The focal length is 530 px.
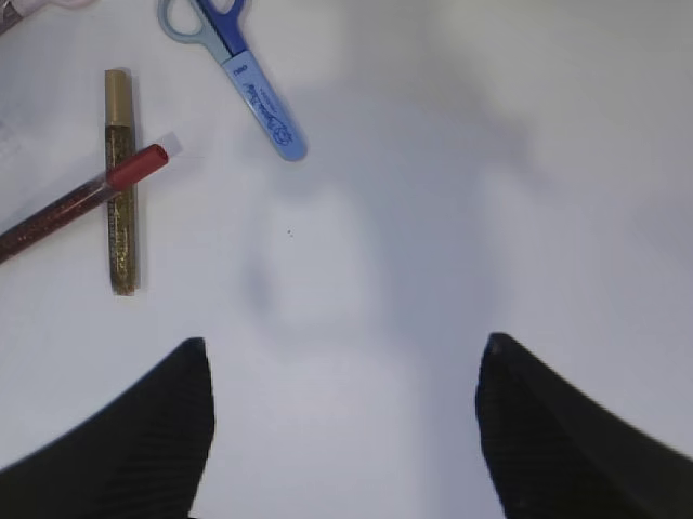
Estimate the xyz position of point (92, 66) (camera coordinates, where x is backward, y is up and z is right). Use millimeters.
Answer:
(-317, 102, -151)

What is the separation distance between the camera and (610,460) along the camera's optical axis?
7.2 centimetres

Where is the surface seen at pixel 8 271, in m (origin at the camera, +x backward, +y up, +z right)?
(-0.320, -0.020, -0.203)

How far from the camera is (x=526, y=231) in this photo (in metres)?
0.318

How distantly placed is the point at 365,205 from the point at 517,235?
0.303 feet

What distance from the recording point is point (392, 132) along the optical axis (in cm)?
31.7

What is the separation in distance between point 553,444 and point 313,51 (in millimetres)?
278

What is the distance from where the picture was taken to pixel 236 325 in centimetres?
32.0

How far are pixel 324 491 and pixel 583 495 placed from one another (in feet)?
0.914

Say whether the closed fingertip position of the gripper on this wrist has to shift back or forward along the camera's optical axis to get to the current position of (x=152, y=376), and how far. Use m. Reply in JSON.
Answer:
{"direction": "back", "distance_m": 0.023}

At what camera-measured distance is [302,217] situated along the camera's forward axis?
31.9 centimetres

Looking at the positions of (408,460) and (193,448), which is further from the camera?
(408,460)

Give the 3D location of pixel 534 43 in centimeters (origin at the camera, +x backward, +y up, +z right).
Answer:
(-31.6, 11.5, 11.0)

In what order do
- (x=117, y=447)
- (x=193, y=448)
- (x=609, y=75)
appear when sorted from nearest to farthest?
(x=117, y=447)
(x=193, y=448)
(x=609, y=75)

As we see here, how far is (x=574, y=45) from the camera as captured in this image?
1.035 feet

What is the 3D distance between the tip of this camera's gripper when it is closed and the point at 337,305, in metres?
0.199

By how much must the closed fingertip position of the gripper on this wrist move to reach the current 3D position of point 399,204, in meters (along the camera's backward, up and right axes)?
(-0.197, 0.046, 0.031)

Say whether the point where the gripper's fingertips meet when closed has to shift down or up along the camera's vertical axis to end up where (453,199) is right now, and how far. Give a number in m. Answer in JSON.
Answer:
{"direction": "up", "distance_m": 0.049}

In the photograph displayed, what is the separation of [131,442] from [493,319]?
0.270 m

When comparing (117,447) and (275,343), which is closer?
(117,447)

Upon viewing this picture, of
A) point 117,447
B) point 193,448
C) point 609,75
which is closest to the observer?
point 117,447

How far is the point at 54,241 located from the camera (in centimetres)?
32.0

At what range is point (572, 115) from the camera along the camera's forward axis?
0.316 meters

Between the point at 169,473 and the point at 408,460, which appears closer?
the point at 169,473

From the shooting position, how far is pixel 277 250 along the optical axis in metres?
0.319

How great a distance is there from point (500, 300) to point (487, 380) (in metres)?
0.216
